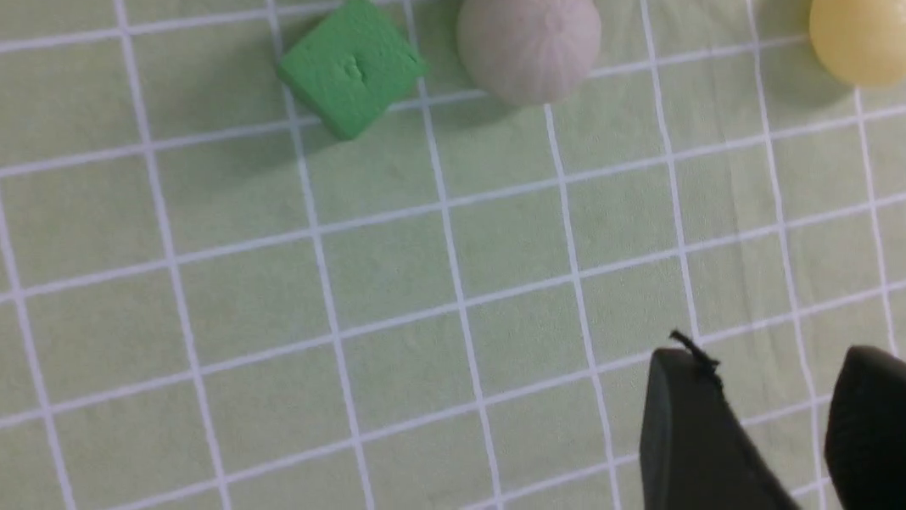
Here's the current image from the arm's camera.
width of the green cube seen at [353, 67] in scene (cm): 3.8
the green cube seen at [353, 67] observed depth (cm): 24.5
